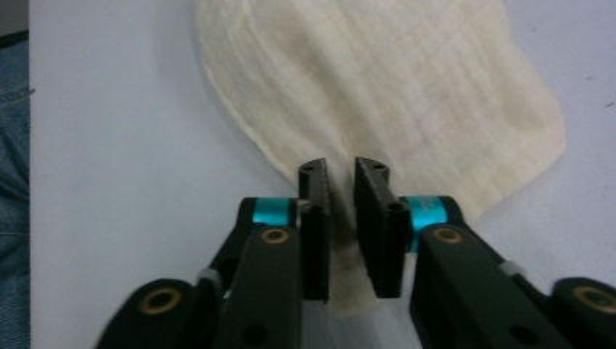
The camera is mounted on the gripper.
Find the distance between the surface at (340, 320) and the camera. 9.3cm
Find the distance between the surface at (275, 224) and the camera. 7.8cm
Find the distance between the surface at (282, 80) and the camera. 11.7cm
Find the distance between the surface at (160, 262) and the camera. 10.5cm
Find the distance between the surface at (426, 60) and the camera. 12.3cm
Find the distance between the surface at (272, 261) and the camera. 6.0cm
